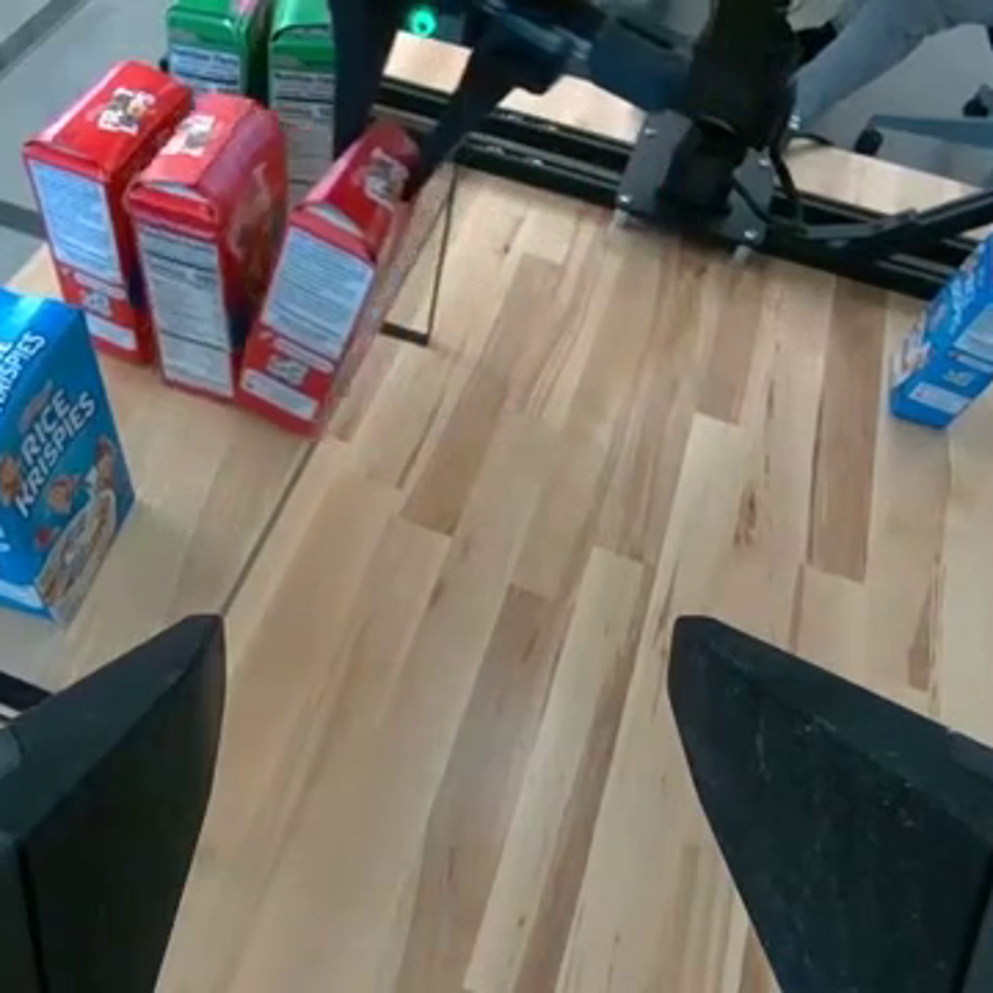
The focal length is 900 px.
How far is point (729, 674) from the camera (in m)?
0.09
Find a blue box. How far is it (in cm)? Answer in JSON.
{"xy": [988, 313], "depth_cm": 58.4}
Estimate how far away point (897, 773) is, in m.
0.07
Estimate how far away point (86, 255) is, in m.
0.41
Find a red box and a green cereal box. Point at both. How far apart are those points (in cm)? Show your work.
Red box: pixel (211, 191), depth: about 35.3 cm
Green cereal box: pixel (211, 51), depth: about 43.8 cm
Gap in the image plane: about 10.1 cm
Depth gap = 43.8 - 35.3 = 8.5 cm
Straight-line distance = sqrt(gap in the image plane^2 + depth gap^2) = sqrt(10.1^2 + 8.5^2) = 13.2 cm
